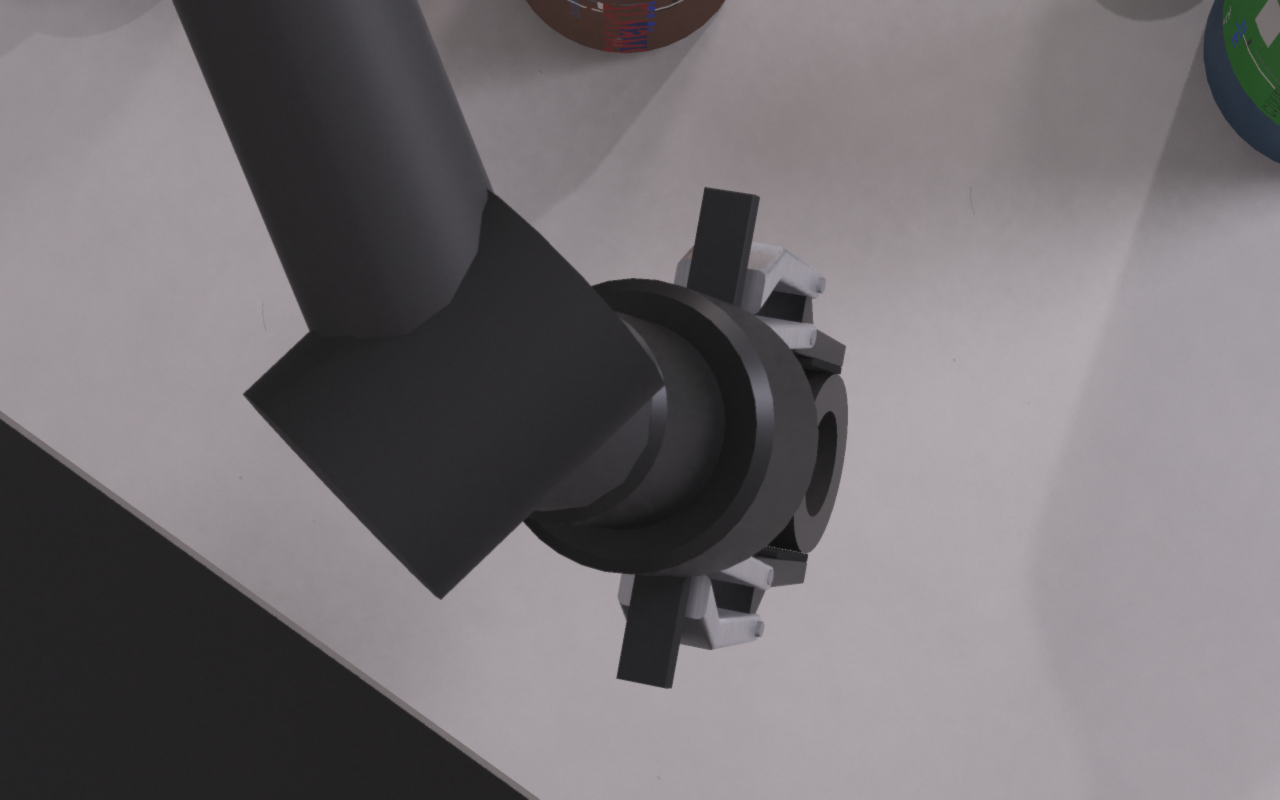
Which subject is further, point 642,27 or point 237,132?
point 642,27

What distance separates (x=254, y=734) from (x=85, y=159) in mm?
912

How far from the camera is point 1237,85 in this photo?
116.4 centimetres

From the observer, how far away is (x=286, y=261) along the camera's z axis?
28.32 inches

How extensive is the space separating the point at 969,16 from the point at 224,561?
0.33m

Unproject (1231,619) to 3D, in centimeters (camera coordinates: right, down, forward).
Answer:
(20.4, 7.6, 117.2)

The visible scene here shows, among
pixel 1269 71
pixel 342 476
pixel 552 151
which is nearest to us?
pixel 342 476

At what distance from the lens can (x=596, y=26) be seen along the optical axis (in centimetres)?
116.5

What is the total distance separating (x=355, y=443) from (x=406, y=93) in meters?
0.07

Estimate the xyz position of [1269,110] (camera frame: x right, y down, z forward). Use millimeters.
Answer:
(214, -98, 1152)

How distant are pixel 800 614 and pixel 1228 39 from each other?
0.803ft

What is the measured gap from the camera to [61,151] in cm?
119.6

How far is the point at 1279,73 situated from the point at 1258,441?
0.454 feet

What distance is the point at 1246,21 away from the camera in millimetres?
1123

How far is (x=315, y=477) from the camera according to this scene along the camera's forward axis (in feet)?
3.87

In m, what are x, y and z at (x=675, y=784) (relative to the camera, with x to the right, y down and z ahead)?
(0.012, 0.132, 1.163)

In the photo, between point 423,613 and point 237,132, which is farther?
point 423,613

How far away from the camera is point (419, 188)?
0.70 metres

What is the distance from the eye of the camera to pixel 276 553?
3.853 feet

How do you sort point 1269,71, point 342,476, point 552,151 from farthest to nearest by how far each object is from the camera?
point 552,151 > point 1269,71 > point 342,476

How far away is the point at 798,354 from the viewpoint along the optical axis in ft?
3.18

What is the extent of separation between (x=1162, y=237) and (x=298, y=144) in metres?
0.55

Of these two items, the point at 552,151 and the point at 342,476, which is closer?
the point at 342,476
